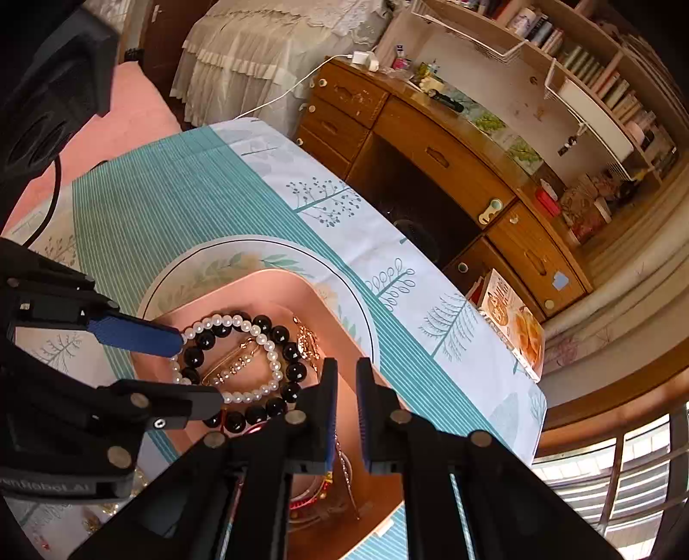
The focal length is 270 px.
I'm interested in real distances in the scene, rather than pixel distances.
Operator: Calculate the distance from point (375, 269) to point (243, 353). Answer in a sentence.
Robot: I'd say 159 millimeters.
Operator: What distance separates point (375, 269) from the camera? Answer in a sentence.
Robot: It's about 275 millimeters away.
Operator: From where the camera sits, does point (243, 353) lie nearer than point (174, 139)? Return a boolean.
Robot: True
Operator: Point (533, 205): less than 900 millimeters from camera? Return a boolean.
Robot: True
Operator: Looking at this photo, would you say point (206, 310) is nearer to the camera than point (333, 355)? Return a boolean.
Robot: True
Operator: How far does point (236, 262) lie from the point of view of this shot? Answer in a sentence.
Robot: I'd estimate 217 millimeters.
